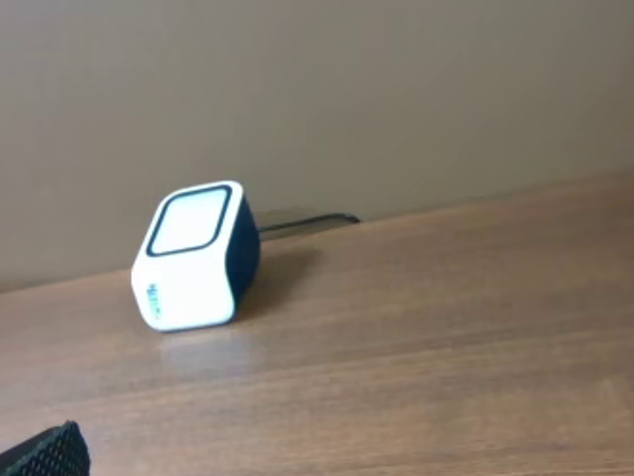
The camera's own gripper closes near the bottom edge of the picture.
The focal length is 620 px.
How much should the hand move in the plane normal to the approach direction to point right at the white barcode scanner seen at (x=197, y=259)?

15.8 centimeters left, 16.2 centimeters down

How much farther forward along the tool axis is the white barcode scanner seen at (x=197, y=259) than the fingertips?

38.2 centimeters

